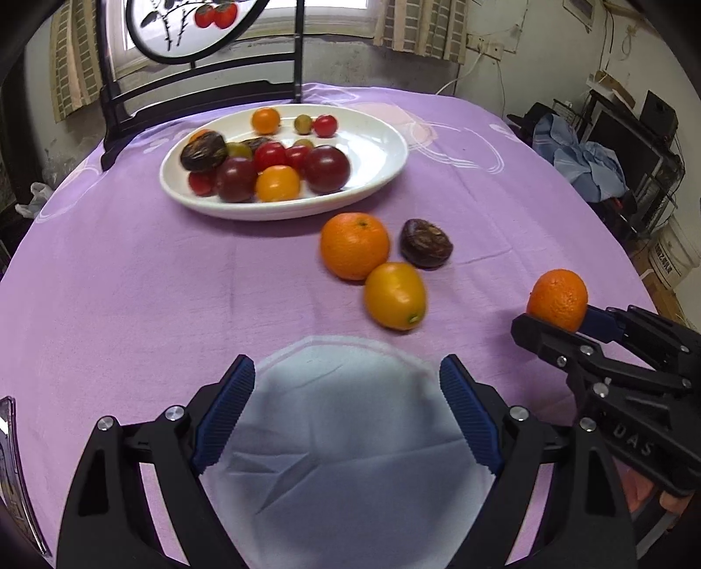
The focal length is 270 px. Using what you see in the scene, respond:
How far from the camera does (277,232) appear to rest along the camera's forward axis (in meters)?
0.199

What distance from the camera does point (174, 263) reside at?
17.5 cm

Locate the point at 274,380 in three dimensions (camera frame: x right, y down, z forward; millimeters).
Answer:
(-39, 50, 137)

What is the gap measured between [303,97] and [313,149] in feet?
1.039

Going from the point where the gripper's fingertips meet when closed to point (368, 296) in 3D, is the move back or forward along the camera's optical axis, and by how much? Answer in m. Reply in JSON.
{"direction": "forward", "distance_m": 0.020}

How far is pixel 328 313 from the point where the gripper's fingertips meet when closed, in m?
0.040

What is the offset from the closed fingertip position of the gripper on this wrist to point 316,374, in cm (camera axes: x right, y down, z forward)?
(-1.6, 1.2, 1.1)

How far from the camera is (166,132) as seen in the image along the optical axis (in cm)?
32.2

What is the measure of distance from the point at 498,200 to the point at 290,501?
320 millimetres

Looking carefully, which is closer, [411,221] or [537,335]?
[537,335]

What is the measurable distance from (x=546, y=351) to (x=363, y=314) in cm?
10.7

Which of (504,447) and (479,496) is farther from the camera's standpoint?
(479,496)

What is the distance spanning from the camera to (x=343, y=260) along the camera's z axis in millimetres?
156

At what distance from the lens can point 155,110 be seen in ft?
0.978

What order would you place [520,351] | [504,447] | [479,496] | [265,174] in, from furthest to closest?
[265,174]
[520,351]
[479,496]
[504,447]

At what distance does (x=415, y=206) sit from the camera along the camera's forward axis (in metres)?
0.235

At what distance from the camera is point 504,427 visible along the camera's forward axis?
2.65 inches

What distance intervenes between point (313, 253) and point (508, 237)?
0.603 feet

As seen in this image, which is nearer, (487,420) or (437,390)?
(487,420)

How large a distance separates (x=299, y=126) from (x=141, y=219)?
0.215m

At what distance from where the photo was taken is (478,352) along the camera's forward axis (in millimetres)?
154

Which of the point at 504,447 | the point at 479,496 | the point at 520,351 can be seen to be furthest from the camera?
the point at 520,351

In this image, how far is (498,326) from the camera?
0.547ft

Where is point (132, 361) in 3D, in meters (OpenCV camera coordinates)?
(-0.138, 0.048, 0.129)

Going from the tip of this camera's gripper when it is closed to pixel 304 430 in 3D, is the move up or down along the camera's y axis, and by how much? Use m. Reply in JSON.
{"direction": "down", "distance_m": 0.038}

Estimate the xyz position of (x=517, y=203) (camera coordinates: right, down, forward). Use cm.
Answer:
(19.7, -9.8, 25.3)

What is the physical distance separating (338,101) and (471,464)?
509 millimetres
